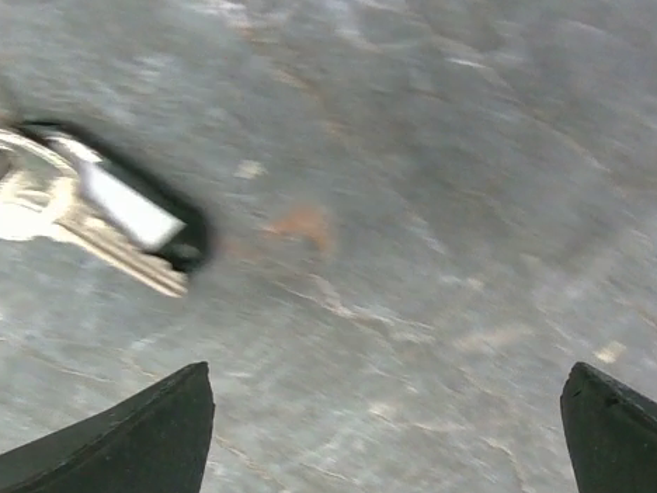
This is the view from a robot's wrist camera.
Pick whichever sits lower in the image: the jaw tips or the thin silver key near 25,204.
the jaw tips

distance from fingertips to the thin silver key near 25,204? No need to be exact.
87 mm

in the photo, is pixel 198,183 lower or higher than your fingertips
higher

